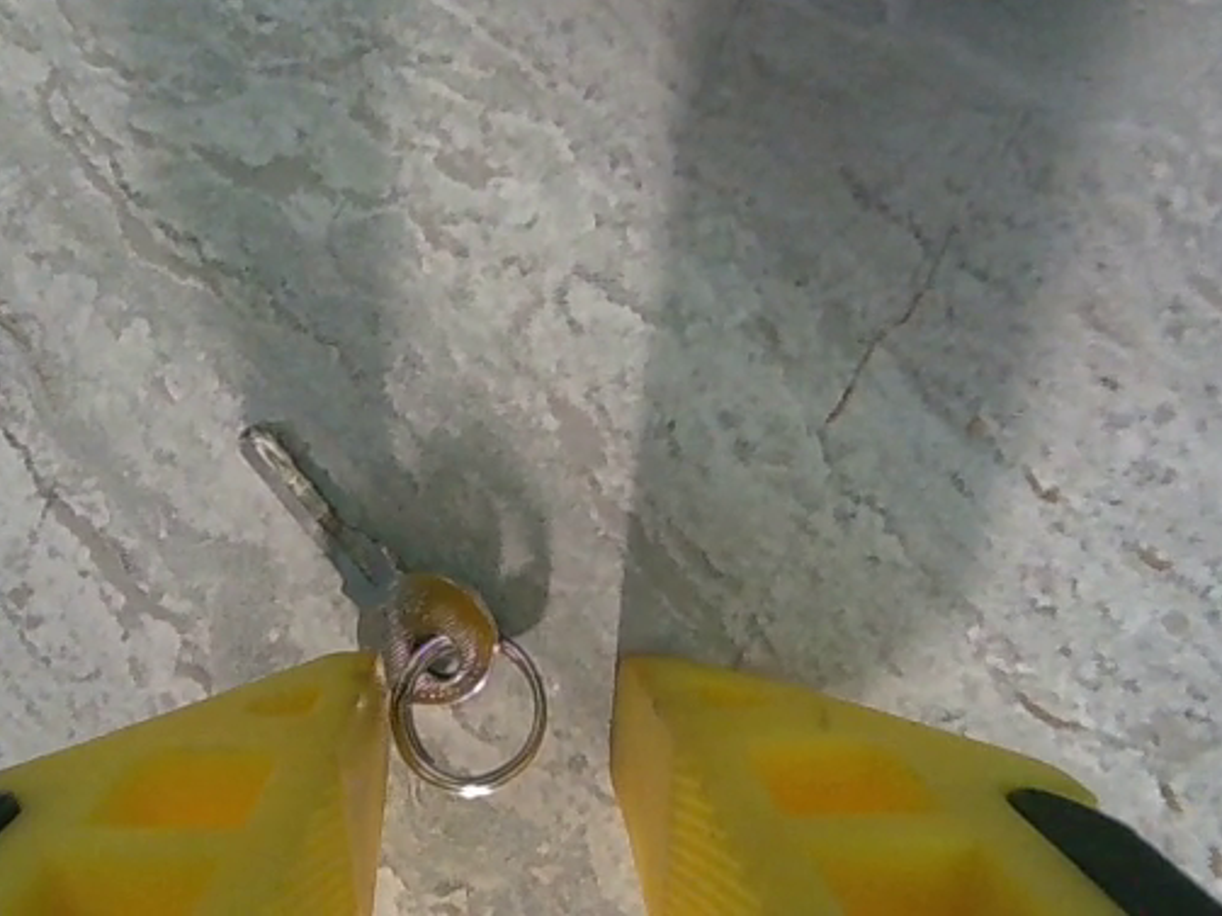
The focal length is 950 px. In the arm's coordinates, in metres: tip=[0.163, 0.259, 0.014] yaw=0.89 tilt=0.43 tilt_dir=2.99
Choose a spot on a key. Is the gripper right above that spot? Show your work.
Key: at (358, 550)
Where the gripper would land: (515, 685)
Offset right in the image ≈ -0.016 m
Offset up in the image ≈ 0.014 m
Image right, in the arm's axes = (cos(yaw), sin(yaw)) = (cos(0.89), sin(0.89)) = (0.629, 0.777)
Image up, in the arm's axes = (-sin(yaw), cos(yaw)) = (-0.777, 0.629)
Move = offset right * image right + offset up * image up = -0.016 * (0.629, 0.777) + 0.014 * (-0.777, 0.629) = (-0.021, -0.004) m
New position = tip + move = (0.163, 0.259) + (-0.021, -0.004) = (0.142, 0.255) m
Distance to move = sqrt((-0.021)^2 + (-0.004)^2) = 0.021 m
Lined up (within 0.02 m)? 0.021 >= 0.02, so no
